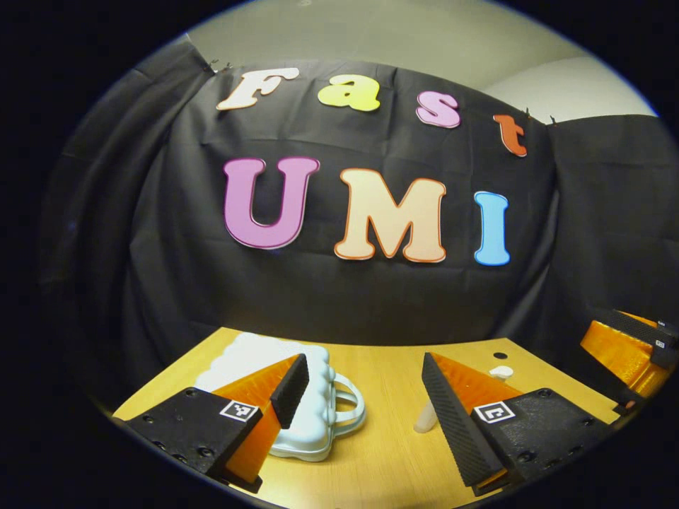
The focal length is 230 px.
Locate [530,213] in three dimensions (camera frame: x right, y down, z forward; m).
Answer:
(0.737, -0.189, 0.637)

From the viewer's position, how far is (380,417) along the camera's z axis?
0.337 meters

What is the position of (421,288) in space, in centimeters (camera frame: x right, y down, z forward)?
(25.3, 11.9, 65.8)

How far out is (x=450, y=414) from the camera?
61 mm

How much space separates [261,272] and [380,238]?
14.46 inches

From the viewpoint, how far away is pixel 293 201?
0.616 metres

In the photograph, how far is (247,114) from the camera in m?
0.583

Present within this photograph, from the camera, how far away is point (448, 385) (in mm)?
78

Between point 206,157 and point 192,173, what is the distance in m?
0.075

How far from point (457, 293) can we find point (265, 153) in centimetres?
79.5

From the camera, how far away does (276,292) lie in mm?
655

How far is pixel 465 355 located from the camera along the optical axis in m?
0.596

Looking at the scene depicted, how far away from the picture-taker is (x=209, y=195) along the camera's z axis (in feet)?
2.011

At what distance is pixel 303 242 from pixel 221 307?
380 millimetres
